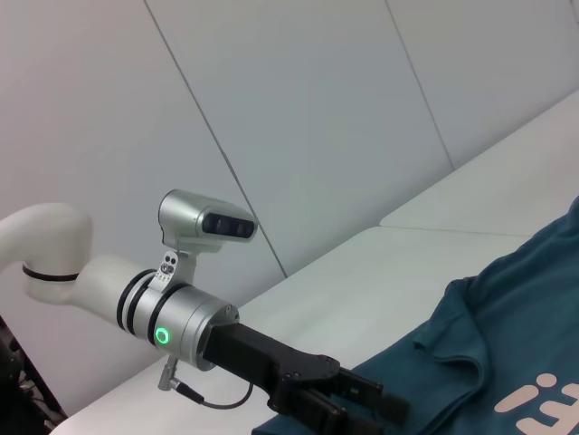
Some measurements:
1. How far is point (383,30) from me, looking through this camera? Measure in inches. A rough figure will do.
38 inches
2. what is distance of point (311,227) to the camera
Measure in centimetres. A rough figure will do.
96 centimetres
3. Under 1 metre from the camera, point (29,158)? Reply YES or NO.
YES
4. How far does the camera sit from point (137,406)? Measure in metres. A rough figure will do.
0.72 metres
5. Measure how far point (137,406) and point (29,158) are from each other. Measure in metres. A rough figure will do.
0.38 metres
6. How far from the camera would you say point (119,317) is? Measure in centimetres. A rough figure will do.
47 centimetres
